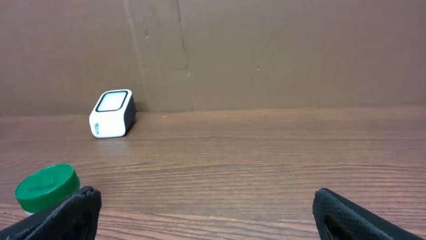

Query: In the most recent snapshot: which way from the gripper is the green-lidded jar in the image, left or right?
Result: left
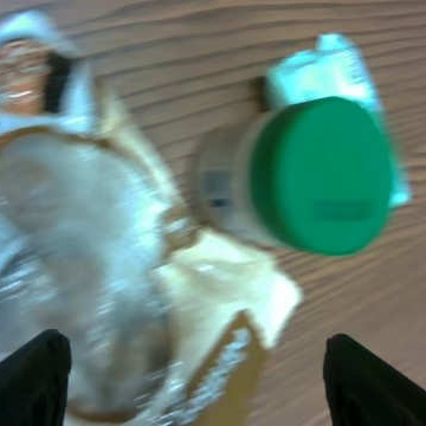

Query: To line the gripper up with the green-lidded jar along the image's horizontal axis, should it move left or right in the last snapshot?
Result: right
